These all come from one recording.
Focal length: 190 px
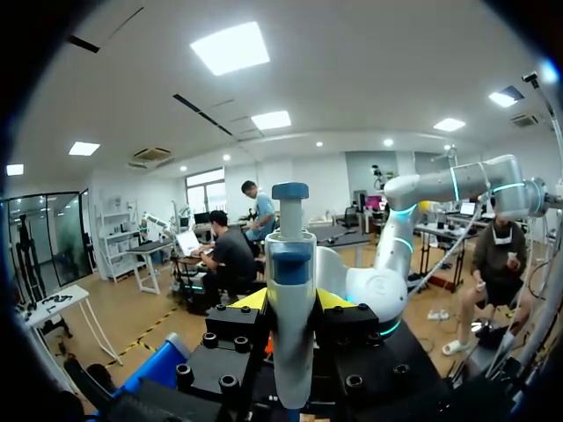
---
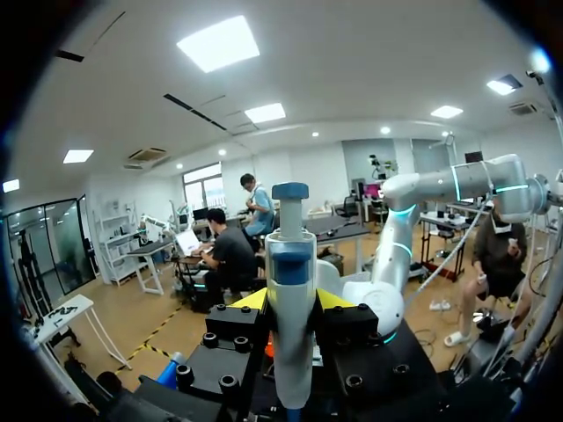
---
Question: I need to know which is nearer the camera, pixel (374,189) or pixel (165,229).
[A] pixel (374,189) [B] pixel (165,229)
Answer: [B]

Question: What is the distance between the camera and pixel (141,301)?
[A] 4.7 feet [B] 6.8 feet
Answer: [B]

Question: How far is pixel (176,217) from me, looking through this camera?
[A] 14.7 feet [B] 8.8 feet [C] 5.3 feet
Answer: [B]

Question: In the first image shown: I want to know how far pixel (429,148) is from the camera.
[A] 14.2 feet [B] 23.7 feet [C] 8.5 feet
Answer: [A]

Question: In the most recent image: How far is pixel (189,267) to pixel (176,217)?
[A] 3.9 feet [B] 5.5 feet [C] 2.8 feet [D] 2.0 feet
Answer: [C]

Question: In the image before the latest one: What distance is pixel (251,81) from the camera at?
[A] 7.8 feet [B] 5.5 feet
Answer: [B]

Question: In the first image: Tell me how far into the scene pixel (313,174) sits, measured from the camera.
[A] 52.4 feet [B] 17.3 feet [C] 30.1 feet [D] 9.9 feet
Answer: [B]

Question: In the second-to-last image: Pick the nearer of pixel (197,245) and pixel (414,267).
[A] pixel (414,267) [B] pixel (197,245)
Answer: [B]

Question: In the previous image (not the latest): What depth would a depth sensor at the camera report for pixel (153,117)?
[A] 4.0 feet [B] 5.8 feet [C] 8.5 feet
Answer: [B]

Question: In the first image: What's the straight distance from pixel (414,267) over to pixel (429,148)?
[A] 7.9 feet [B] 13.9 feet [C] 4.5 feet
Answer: [B]

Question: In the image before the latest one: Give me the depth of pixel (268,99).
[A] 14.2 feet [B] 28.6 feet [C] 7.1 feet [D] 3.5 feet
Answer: [C]

